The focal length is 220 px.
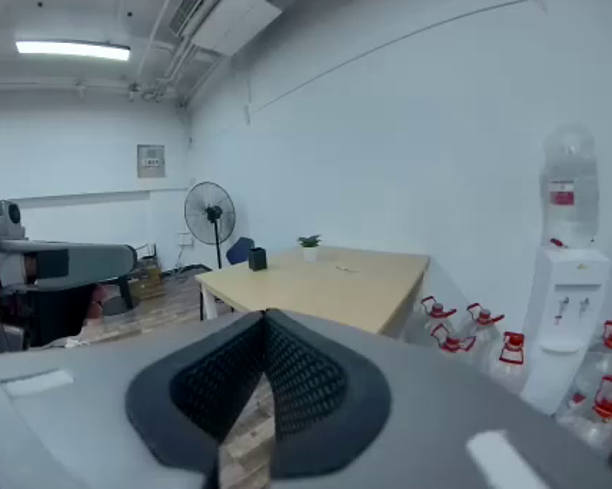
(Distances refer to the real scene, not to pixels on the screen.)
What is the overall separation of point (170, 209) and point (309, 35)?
319.1 cm

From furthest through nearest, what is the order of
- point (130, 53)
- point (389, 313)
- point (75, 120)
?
1. point (75, 120)
2. point (130, 53)
3. point (389, 313)

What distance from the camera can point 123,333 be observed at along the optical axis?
5.279 ft

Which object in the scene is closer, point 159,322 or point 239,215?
point 159,322

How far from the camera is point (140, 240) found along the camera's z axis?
2831mm

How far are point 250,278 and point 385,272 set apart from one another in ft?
2.297

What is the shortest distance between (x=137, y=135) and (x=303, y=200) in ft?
9.691

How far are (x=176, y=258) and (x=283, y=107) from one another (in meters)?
2.974

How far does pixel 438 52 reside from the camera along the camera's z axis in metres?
0.909

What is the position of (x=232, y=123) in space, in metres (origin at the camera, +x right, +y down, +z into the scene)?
(-0.867, -1.462, 2.255)

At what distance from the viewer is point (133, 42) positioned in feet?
4.256

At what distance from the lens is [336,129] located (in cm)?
148.0

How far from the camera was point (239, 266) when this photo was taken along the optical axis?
4.390 feet

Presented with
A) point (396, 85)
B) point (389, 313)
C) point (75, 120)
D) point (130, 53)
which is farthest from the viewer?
point (75, 120)

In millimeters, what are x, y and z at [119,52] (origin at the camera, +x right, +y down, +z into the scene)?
(-1752, -1822, 1083)

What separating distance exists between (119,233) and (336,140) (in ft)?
10.837

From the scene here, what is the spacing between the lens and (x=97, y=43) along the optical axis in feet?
2.850

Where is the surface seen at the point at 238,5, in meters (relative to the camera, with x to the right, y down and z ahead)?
(-0.465, -1.931, 1.052)

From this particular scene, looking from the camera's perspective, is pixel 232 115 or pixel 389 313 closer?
pixel 389 313

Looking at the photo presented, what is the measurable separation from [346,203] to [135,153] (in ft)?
10.614

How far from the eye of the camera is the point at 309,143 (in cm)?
165.7

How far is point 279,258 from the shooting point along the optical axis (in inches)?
58.89

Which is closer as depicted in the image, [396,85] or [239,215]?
[396,85]
